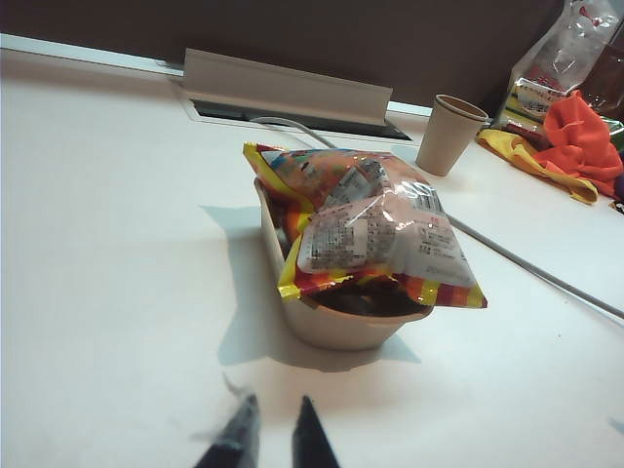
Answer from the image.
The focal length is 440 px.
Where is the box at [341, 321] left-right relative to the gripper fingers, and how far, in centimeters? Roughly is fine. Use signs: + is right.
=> +2
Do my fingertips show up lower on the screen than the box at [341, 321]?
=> yes
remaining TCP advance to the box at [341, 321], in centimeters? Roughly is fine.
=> 15
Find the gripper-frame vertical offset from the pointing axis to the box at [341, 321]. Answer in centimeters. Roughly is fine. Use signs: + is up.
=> -10
